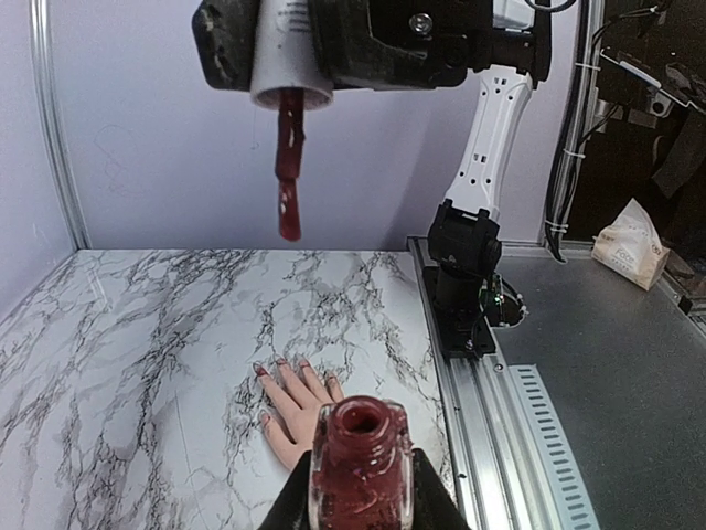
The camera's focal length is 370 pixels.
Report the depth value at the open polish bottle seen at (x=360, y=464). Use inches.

2.5 in

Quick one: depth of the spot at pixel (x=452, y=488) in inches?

11.2 in

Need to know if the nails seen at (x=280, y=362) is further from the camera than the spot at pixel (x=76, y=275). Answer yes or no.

no

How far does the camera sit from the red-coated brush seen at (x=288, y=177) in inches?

2.7 in

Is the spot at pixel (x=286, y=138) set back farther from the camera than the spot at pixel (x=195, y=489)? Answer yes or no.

no

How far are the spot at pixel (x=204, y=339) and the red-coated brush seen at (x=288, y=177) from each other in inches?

17.0 in

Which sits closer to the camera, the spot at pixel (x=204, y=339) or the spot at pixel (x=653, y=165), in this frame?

the spot at pixel (x=204, y=339)

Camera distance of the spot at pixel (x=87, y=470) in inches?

10.5 in

